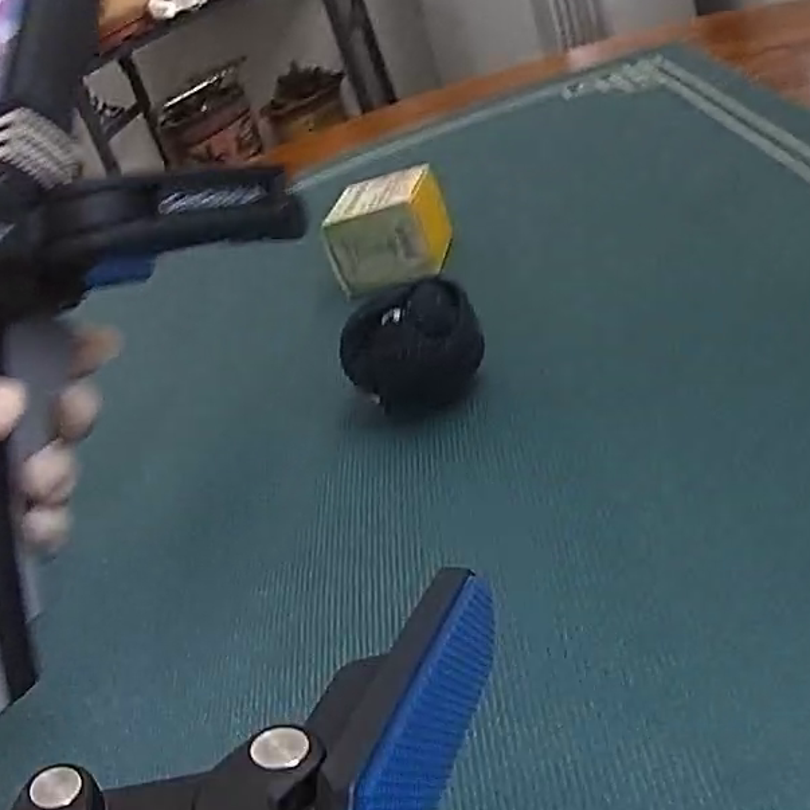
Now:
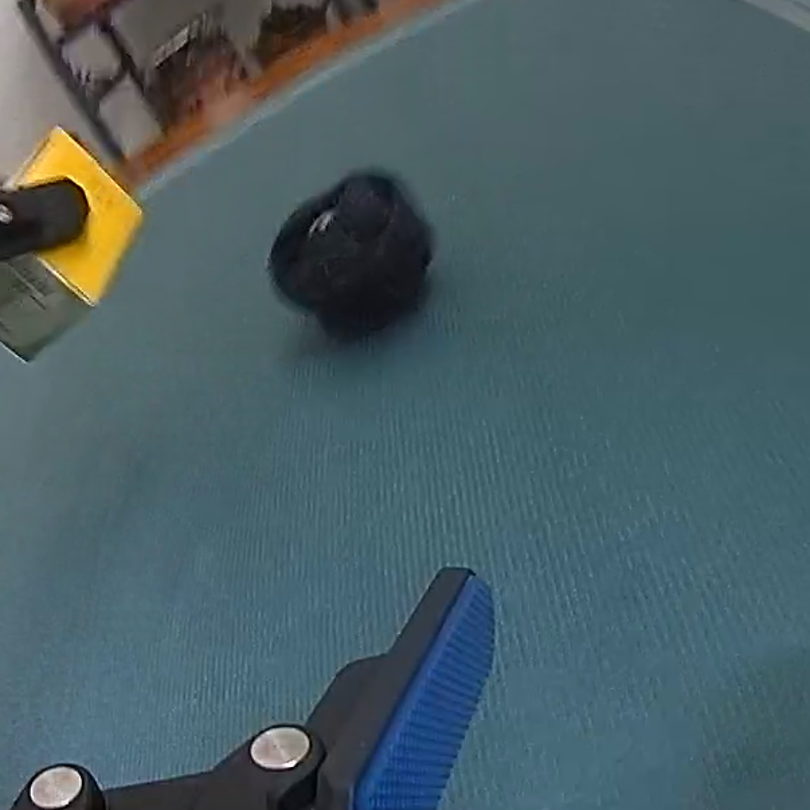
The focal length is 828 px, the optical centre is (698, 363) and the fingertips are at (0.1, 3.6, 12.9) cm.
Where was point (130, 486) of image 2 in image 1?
[174, 523]
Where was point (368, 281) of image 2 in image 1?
[430, 367]
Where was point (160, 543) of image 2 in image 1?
[207, 580]
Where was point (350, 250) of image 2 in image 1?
[421, 343]
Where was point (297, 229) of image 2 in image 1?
[370, 317]
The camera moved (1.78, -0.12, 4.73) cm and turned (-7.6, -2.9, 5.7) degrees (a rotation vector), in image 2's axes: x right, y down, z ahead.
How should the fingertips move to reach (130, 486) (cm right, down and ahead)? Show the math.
Match in image 1: (174, 523)
Lens distortion: too large to triangulate
Depth ≈ 25.8 cm
Right of the camera ≈ -21.6 cm
Down from the camera ≈ 4.7 cm
From the fingertips = (right, down, depth) - fingertips = (-21.6, 4.7, 25.8) - (0.1, 3.6, 12.9) = (-21.7, 1.1, 12.9) cm
Between the fingers? no
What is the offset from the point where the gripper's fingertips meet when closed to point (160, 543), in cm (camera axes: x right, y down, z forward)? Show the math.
Match in image 1: (207, 580)
Lens distortion: too large to triangulate
Depth ≈ 22.9 cm
Right of the camera ≈ -18.0 cm
Down from the camera ≈ 6.0 cm
From the fingertips = (right, down, depth) - fingertips = (-18.0, 6.0, 22.9) - (0.1, 3.6, 12.9) = (-18.1, 2.4, 10.0) cm
Between the fingers? no
